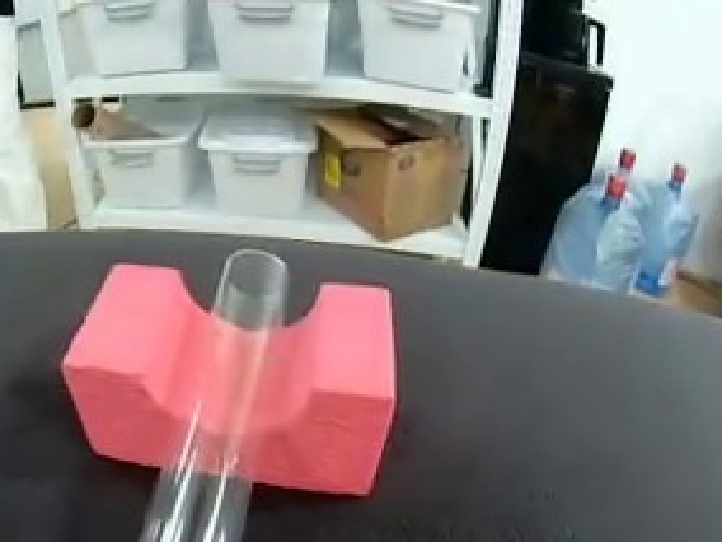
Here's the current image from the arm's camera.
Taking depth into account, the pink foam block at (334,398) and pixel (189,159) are 145.6 centimeters apart.
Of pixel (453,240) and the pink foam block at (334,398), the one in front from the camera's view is the pink foam block at (334,398).
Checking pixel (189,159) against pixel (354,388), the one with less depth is pixel (354,388).
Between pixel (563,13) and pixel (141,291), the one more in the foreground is pixel (141,291).
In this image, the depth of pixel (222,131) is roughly 141.6 centimeters.
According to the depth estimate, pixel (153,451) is 13.0 centimeters from the camera.
